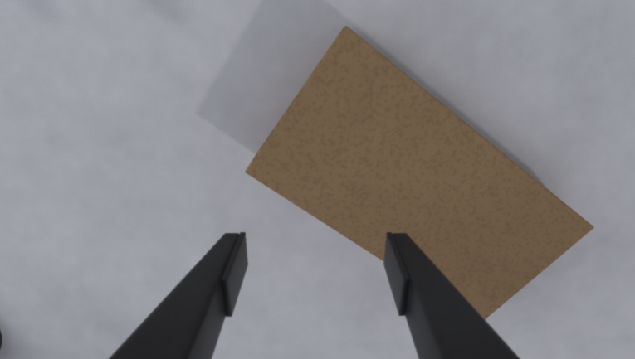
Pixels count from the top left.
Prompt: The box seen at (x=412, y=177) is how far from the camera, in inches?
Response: ~7.6in

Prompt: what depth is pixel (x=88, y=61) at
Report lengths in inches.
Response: ~8.1in

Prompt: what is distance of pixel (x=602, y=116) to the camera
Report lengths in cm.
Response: ~21.1cm

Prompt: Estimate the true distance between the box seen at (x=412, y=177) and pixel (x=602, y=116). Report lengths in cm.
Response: ~13.5cm

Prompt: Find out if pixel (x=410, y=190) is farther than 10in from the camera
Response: No

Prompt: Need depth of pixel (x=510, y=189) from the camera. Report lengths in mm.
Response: ~194mm

